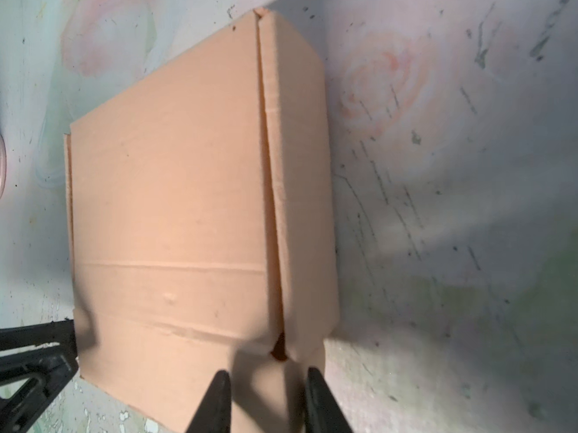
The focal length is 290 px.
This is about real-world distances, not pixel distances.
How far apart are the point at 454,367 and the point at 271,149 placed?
93 mm

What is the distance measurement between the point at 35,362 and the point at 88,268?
45mm

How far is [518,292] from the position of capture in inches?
3.87

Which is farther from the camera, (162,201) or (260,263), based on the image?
(162,201)

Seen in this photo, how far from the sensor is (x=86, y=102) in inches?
9.71

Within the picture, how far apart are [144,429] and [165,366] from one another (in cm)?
13.2

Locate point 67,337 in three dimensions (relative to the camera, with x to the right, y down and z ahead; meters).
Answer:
(-0.130, 0.067, 0.160)

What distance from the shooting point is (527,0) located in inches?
3.85

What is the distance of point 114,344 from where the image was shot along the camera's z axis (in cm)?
13.7

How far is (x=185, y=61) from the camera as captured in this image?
0.368 ft

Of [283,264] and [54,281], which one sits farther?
[54,281]

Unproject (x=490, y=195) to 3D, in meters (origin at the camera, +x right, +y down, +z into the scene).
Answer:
(0.065, -0.007, 0.102)

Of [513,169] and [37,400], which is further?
[37,400]

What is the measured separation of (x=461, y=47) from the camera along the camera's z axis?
0.348 ft

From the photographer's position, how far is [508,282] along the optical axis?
0.326 feet

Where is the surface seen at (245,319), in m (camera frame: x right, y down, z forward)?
(-0.014, 0.031, 0.093)

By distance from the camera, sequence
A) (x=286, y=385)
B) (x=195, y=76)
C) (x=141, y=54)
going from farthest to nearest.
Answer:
1. (x=141, y=54)
2. (x=195, y=76)
3. (x=286, y=385)

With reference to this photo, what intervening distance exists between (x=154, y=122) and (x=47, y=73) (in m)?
0.28

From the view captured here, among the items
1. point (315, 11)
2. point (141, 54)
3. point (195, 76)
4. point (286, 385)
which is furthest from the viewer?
point (141, 54)

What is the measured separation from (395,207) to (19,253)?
0.45m

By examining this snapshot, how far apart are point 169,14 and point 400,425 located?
242mm

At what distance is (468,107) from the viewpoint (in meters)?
0.10

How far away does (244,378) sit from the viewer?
0.303 feet
